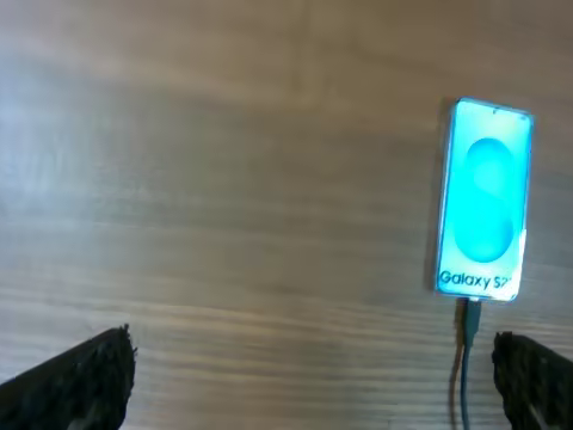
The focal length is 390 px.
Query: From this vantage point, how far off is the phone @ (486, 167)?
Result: about 29.0 cm
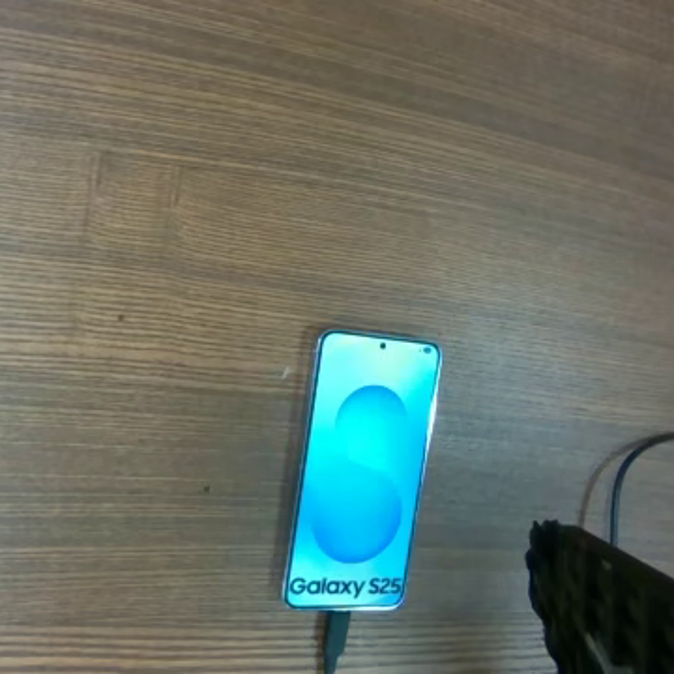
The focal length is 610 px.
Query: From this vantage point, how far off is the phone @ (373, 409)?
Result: about 31.3 cm
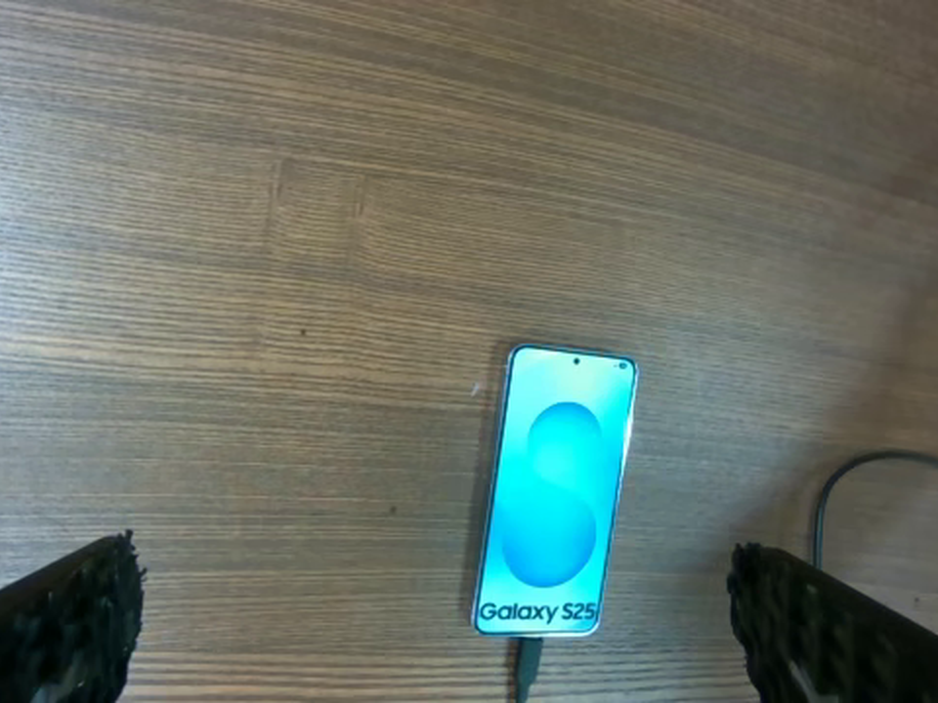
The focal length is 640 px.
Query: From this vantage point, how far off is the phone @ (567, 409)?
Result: about 31.3 cm
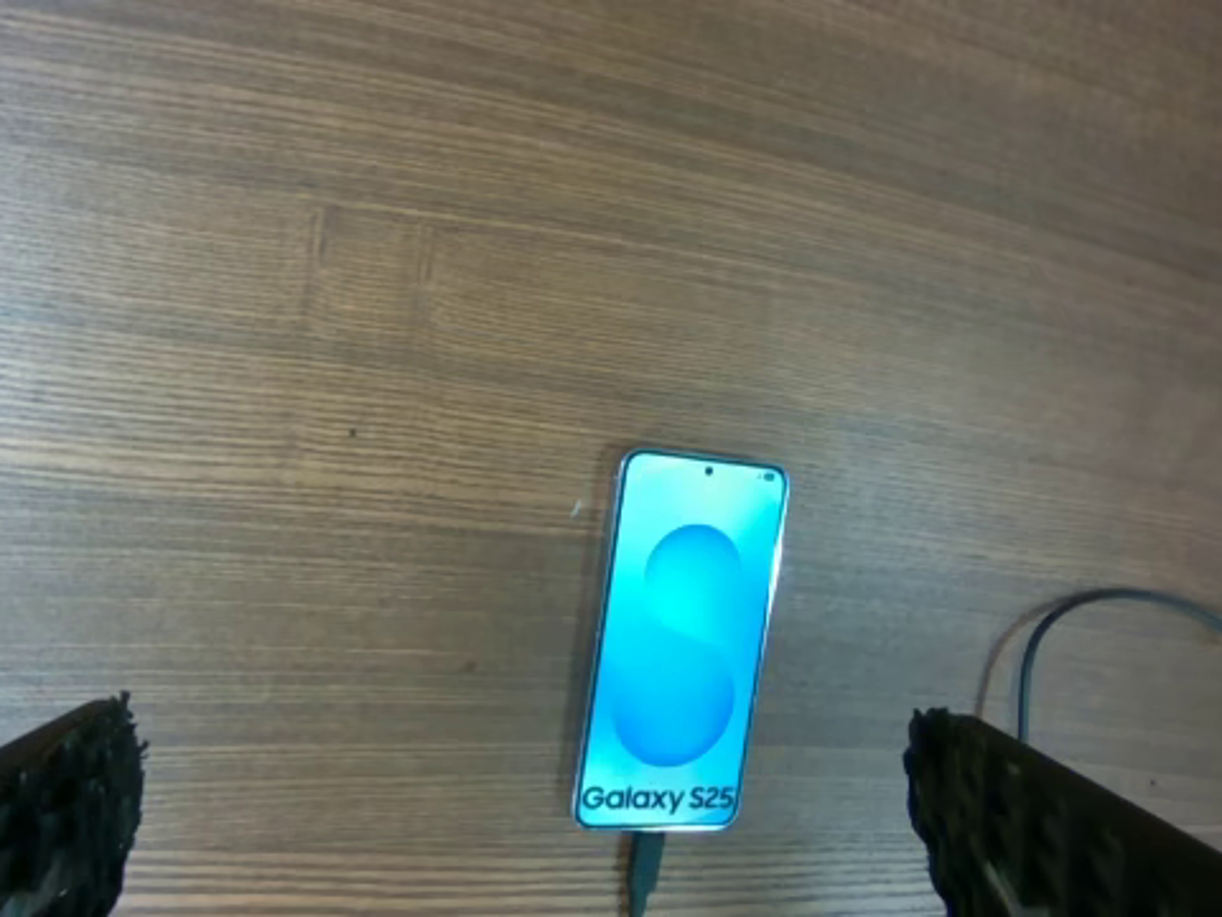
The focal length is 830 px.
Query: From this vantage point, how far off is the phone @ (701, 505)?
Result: about 31.2 cm
